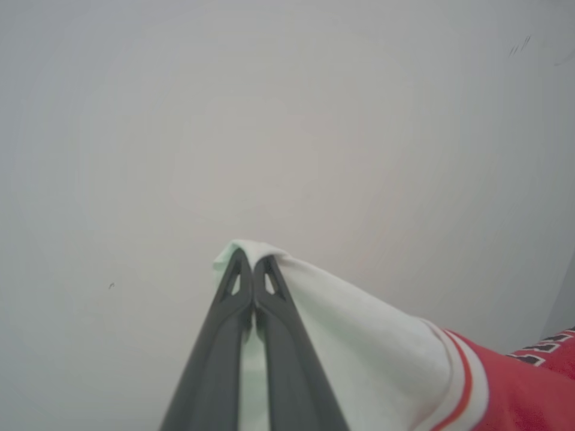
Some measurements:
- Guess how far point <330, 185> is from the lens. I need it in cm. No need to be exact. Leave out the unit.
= 36
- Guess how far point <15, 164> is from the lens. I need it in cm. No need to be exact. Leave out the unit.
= 27
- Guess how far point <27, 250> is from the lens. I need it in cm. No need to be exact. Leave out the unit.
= 28
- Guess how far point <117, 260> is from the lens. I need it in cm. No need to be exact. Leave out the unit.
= 31
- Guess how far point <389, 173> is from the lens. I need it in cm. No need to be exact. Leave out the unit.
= 38
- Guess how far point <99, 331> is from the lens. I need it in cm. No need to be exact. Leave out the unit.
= 32
